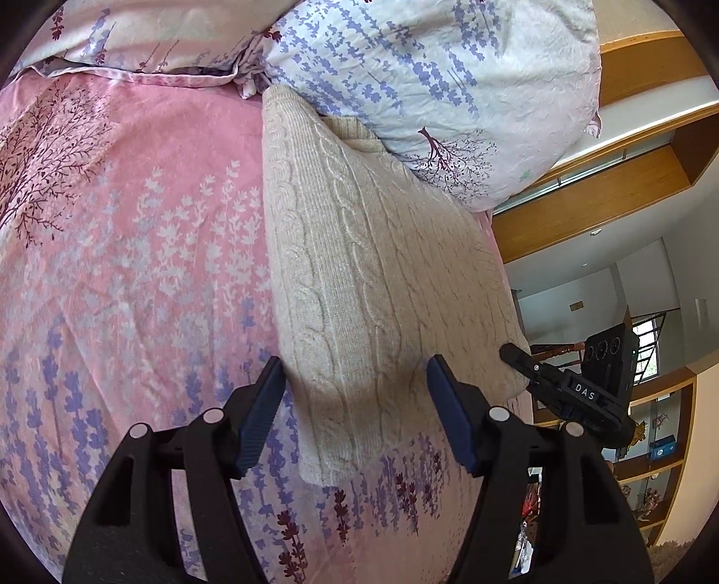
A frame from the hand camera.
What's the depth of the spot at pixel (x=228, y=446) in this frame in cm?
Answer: approx. 6.2 centimeters
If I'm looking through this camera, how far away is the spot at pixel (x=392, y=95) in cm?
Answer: approx. 17.4 centimeters
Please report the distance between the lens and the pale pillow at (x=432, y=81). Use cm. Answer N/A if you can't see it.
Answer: approx. 16.4 centimeters
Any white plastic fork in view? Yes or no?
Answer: no
